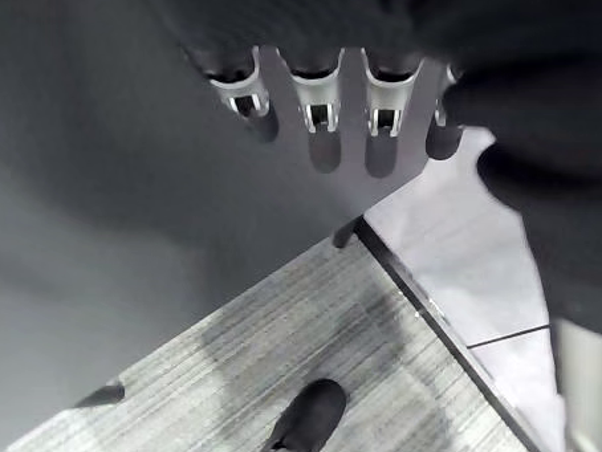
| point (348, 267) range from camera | 67.7cm |
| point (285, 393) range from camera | 61.6cm |
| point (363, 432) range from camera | 59.4cm |
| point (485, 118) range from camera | 6.4cm |
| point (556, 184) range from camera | 6.0cm |
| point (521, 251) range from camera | 38.6cm |
